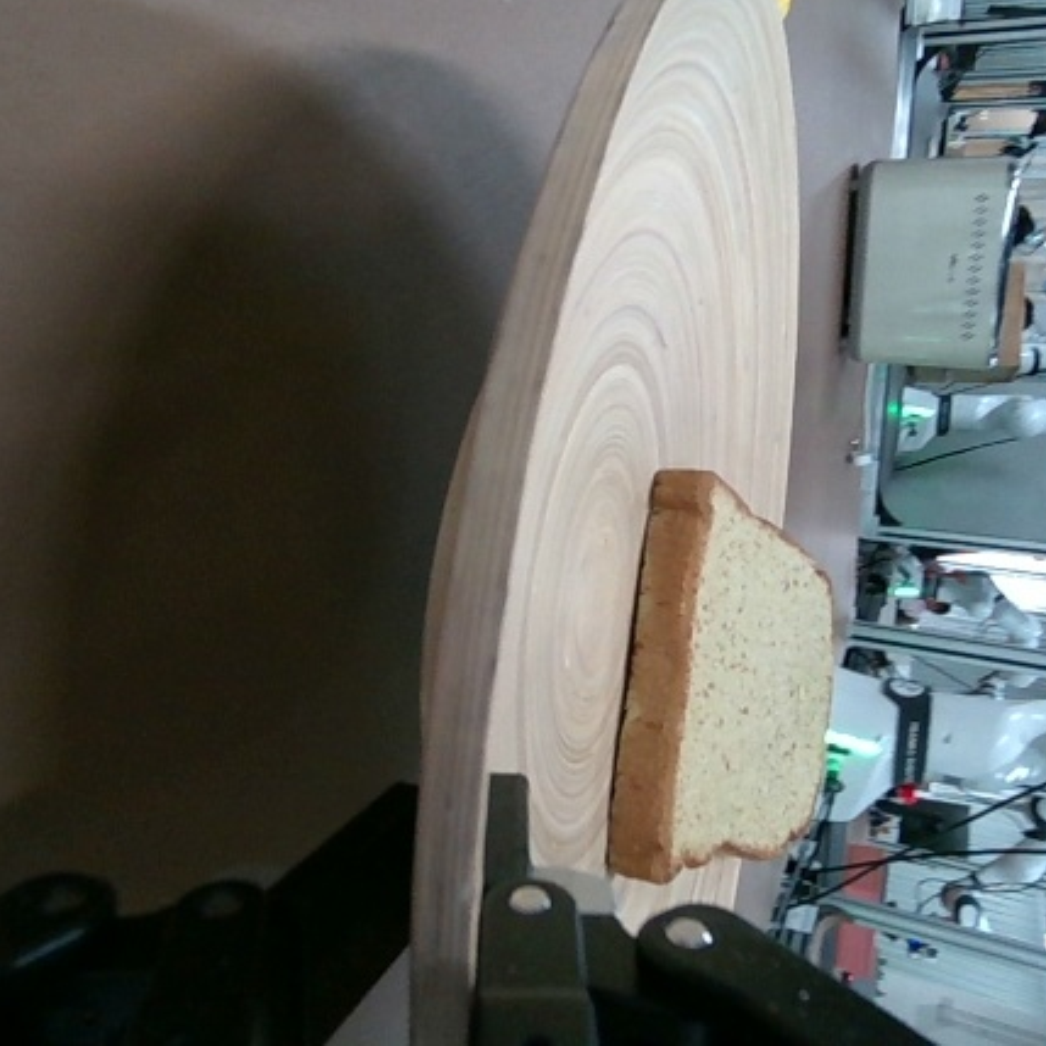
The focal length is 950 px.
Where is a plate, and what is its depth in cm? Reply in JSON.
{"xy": [671, 410], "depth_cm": 24.5}
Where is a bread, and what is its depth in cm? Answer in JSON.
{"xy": [732, 703], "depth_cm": 26.1}
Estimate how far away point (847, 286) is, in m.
1.178
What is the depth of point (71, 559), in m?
0.147
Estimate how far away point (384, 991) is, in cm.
24.2
